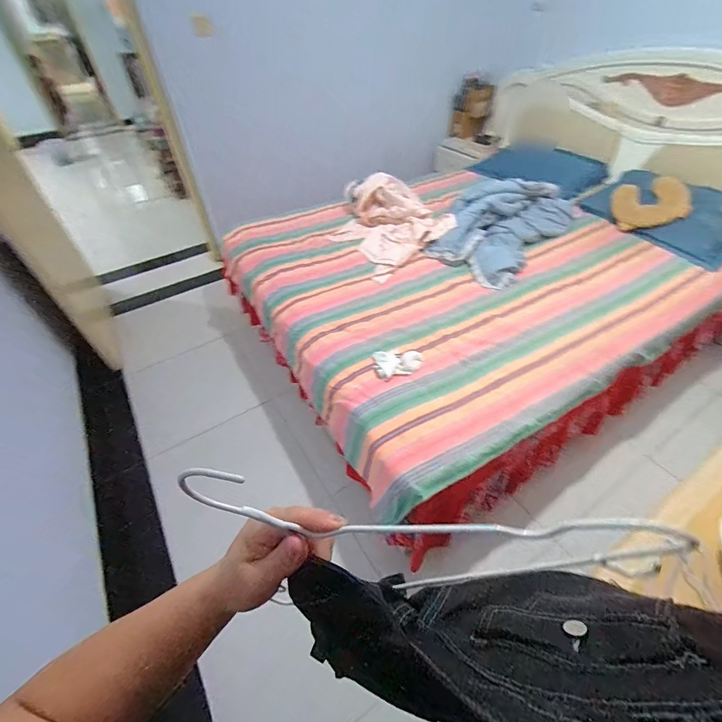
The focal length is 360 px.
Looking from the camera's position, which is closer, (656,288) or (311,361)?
(311,361)

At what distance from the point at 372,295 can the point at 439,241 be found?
453 millimetres

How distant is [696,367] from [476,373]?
1501 millimetres

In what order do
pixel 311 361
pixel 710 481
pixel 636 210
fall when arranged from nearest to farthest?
pixel 710 481 → pixel 311 361 → pixel 636 210

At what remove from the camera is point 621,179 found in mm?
2114

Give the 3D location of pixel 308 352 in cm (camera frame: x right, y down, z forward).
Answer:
(-19.8, -3.3, 137.6)

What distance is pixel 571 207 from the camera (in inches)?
75.77

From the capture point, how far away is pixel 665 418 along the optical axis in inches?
69.05

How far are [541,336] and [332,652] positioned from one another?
1.296 m

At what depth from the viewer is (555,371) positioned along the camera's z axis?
4.014ft

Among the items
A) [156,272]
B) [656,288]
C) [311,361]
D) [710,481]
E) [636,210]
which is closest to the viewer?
[710,481]

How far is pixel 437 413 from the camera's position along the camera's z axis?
1.126 m

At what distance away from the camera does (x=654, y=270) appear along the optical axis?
1.642m

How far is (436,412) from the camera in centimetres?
112.9

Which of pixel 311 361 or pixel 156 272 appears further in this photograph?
pixel 156 272

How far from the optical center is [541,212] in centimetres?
187.0

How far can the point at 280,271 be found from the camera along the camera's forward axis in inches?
65.55

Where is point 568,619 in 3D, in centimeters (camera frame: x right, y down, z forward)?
(16.9, 21.1, 29.7)

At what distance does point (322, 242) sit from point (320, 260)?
0.577 ft

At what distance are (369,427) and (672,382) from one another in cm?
174.6

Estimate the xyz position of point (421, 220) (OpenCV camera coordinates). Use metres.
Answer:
(0.304, -0.698, 1.813)

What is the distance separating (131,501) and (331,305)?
1.109 metres

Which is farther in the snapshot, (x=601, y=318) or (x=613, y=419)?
(x=613, y=419)
